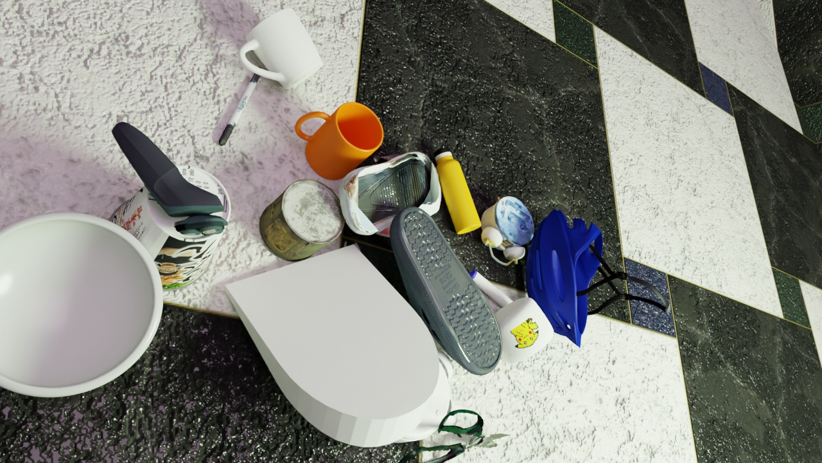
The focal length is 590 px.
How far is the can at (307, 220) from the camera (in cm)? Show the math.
Edge pixels: (267, 248), (335, 194)
Actual span across the line of sight ≈ 11.4 cm
Span in the image = √((335 − 267)² + (248 − 194)²) = 87 px
Distance from the camera = focal length × actual span ÷ span in the image = 590 × 11.4 ÷ 87 = 77.3 cm
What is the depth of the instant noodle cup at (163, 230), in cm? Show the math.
Edge pixels: (146, 250), (225, 188)
Actual span across the line of sight ≈ 11.1 cm
Span in the image = √((225 − 146)² + (250 − 188)²) = 100 px
Distance from the camera = focal length × actual span ÷ span in the image = 590 × 11.1 ÷ 100 = 65.5 cm
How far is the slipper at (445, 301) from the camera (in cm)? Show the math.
Edge pixels: (393, 218), (493, 369)
Actual span across the line of sight ≈ 26.0 cm
Span in the image = √((493 − 393)² + (369 − 218)²) = 181 px
Distance from the camera = focal length × actual span ÷ span in the image = 590 × 26.0 ÷ 181 = 84.8 cm
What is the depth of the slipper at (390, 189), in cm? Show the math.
Edge pixels: (341, 211), (439, 179)
Actual span across the line of sight ≈ 15.3 cm
Span in the image = √((439 − 341)² + (211 − 179)²) = 103 px
Distance from the camera = focal length × actual span ÷ span in the image = 590 × 15.3 ÷ 103 = 87.6 cm
